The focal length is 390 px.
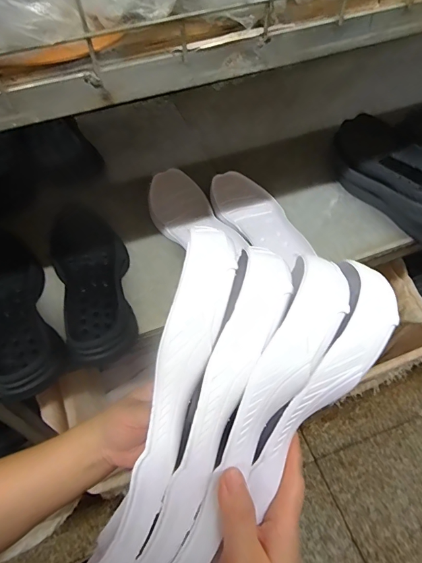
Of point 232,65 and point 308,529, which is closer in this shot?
point 232,65

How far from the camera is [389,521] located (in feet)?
3.96

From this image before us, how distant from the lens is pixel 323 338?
0.25 meters

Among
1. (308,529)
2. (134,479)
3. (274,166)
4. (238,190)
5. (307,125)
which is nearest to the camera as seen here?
(134,479)

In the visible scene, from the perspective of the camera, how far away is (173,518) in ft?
0.87

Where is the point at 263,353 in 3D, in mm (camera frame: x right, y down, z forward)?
(35, 48, 260)

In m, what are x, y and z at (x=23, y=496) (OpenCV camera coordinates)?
(-0.173, 0.198, 0.362)

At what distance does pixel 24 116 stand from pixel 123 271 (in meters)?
0.38

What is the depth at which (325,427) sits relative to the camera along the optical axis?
135.8 centimetres

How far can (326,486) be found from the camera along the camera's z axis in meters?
1.28

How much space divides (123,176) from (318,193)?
1.325 feet

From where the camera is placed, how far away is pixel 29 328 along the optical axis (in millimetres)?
577

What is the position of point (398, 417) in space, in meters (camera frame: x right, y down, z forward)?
(0.668, 0.485, 1.400)

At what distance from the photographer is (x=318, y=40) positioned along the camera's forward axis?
332 millimetres

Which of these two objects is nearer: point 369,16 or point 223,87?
point 369,16

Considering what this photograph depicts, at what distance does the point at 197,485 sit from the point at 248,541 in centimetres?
4.6

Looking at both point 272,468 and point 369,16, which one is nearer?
point 272,468

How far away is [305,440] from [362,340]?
117.0cm

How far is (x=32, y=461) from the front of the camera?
37.6 cm

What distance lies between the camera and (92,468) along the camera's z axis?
1.250ft

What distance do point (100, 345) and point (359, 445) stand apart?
3.780 feet

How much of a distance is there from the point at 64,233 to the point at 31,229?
169 millimetres

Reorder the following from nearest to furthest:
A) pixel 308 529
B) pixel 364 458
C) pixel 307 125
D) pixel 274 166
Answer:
pixel 274 166 → pixel 307 125 → pixel 308 529 → pixel 364 458
